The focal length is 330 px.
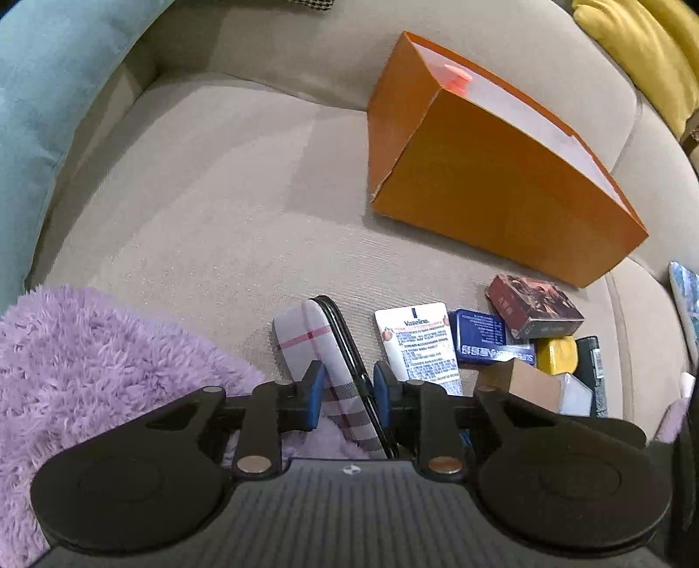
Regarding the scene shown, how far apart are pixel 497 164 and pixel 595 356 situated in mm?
205

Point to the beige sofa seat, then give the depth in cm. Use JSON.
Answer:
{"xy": [210, 210], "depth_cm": 21.2}

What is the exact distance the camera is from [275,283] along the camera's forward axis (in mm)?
201

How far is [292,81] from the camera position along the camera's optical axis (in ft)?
1.108

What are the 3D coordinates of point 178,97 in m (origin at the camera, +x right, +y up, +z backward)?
(-0.195, 0.217, -0.273)

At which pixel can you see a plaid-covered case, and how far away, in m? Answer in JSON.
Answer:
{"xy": [326, 350], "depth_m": 0.144}

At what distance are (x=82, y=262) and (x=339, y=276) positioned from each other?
0.183 metres

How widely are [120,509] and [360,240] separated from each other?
0.222m

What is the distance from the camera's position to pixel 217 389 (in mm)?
92

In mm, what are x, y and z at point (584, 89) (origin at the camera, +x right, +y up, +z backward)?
(346, 305, -321)

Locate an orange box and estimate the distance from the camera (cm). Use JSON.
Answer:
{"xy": [494, 175], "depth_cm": 20.5}

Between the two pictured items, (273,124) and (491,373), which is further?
(273,124)

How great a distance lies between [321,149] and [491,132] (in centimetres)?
16.0

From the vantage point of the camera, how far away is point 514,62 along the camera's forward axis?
31.0 centimetres

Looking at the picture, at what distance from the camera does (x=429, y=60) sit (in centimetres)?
29.9

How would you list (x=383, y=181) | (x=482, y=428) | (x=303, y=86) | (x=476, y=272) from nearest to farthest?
(x=482, y=428) < (x=383, y=181) < (x=476, y=272) < (x=303, y=86)

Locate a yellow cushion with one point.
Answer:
[647, 53]

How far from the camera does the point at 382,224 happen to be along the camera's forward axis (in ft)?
0.839

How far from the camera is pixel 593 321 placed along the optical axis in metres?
0.313

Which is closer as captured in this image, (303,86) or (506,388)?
(506,388)

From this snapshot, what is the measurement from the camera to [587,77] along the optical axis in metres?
0.307

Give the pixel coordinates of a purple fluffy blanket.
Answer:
(88, 372)
